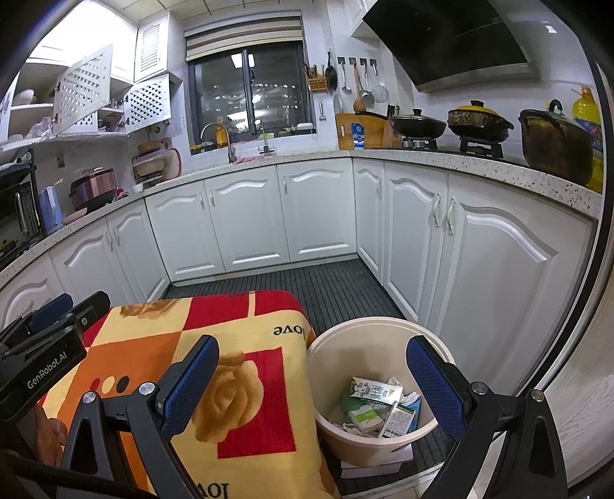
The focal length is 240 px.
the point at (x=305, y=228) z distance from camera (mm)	1513
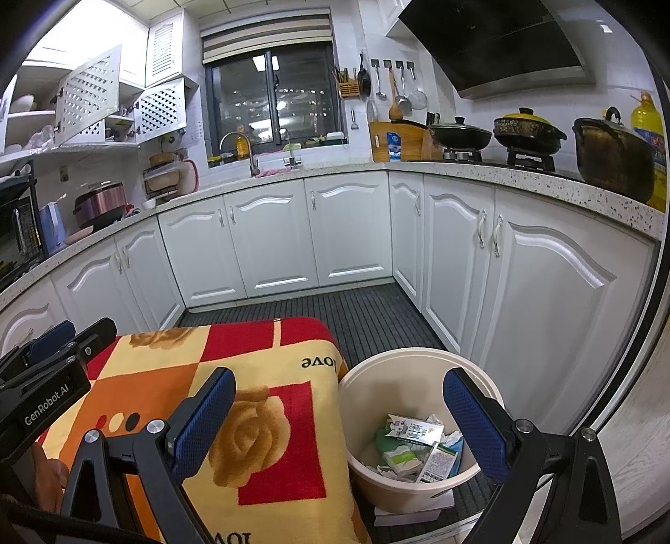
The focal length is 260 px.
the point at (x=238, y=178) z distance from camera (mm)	1783
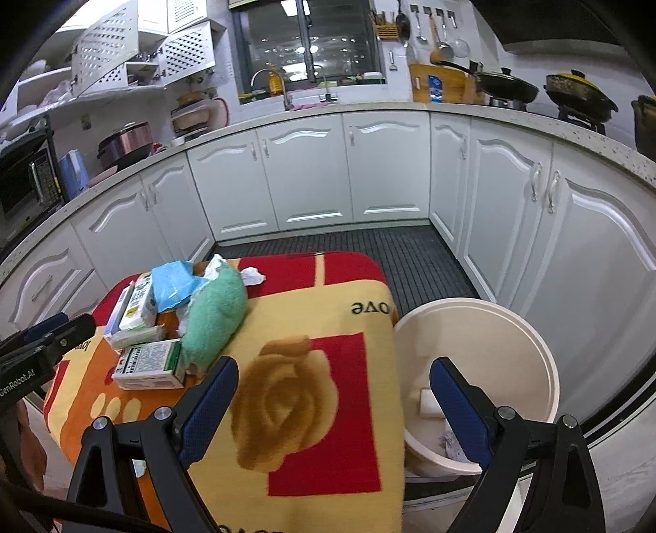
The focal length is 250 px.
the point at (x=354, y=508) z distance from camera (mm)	131
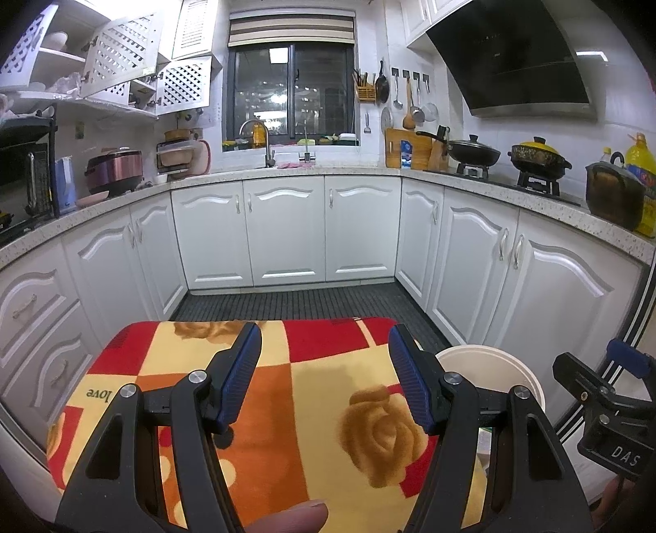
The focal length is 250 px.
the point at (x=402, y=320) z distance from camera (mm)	1292
